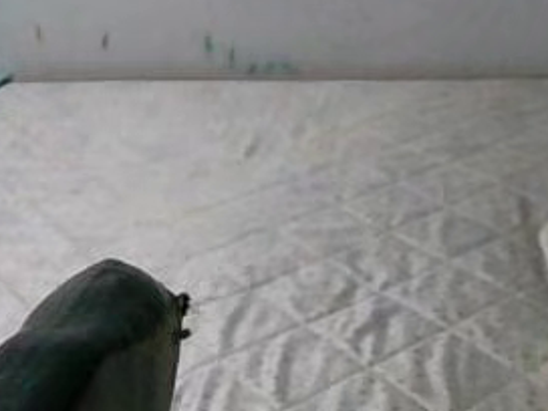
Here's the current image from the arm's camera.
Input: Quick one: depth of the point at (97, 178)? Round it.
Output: 119 cm
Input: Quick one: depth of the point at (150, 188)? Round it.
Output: 115 cm
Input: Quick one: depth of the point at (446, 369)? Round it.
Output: 74 cm
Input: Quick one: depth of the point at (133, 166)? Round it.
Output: 121 cm
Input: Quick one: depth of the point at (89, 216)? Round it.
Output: 109 cm
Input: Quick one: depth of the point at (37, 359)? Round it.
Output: 8 cm
